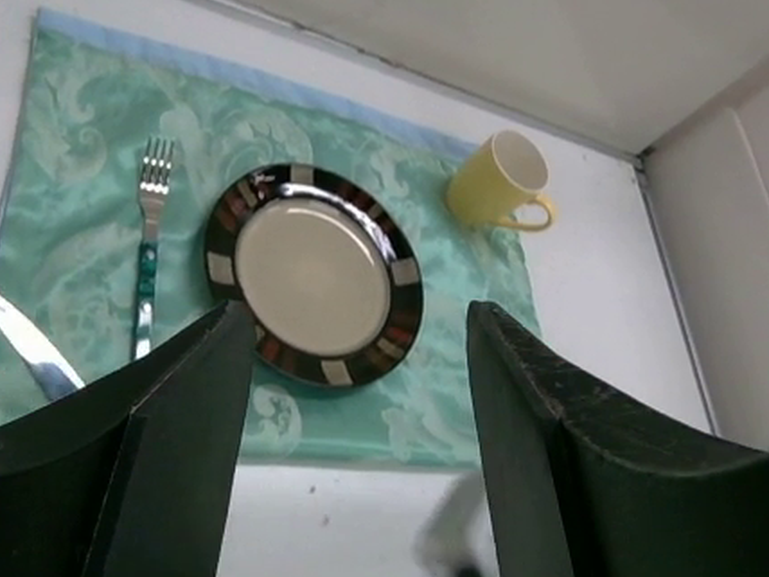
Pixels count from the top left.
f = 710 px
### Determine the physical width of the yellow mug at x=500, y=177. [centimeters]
I'd put it at 10 centimeters.

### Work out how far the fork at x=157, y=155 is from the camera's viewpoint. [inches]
It's 24 inches away.

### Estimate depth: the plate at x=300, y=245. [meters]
The camera is 0.66 meters from the plate at x=300, y=245.

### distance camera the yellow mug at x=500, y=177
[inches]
The depth is 29 inches.

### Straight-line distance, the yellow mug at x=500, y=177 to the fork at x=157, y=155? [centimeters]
Close to 34 centimeters.

